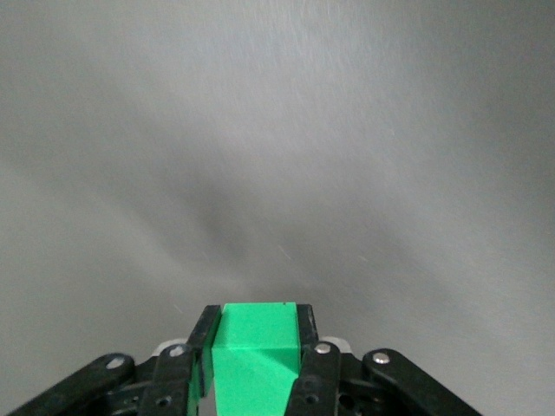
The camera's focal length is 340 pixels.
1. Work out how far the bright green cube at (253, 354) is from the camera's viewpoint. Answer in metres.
Roughly 0.126 meters from the viewpoint.
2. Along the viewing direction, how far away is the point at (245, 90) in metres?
It's 0.197 meters away.
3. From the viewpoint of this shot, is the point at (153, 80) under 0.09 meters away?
nope
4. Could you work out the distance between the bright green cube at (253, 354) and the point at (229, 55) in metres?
I'd say 0.160 meters.
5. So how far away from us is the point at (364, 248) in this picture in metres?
Around 0.214 meters.
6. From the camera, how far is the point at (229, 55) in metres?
I'd say 0.193 meters.
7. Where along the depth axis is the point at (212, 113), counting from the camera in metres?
0.202 meters, roughly.
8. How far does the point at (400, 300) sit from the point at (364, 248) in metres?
It comes to 0.044 meters.
